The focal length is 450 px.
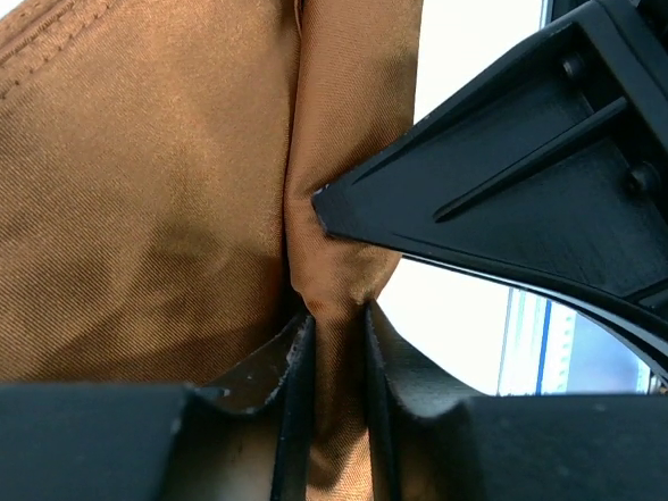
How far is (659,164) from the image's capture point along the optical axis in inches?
3.52

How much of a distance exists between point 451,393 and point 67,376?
0.273ft

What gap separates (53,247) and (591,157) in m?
0.12

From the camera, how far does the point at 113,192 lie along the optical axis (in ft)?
0.34

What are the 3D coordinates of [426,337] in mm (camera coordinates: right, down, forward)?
(44, 41, 209)

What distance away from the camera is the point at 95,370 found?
0.340ft

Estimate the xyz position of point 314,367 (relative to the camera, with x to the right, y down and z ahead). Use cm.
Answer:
(-0.6, 3.5, 13.3)

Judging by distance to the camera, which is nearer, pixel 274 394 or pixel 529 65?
pixel 274 394

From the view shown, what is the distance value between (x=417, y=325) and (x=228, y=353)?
99mm

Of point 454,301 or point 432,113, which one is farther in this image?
point 454,301

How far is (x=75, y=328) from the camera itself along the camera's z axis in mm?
100

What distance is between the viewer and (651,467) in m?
0.03

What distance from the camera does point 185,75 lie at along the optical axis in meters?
0.11

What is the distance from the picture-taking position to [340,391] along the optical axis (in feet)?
0.44

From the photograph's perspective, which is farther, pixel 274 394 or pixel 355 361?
pixel 355 361

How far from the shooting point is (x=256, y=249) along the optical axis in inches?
5.22

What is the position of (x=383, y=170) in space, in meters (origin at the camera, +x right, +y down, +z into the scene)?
(0.013, -0.022, 0.121)

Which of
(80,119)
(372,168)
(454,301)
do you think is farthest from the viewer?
(454,301)

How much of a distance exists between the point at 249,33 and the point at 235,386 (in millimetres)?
96

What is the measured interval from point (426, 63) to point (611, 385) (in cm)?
42.8

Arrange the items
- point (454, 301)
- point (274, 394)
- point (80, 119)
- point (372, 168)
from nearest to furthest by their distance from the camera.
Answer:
point (274, 394)
point (80, 119)
point (372, 168)
point (454, 301)

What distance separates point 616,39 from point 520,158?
3.0cm

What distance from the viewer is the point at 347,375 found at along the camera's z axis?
0.13m
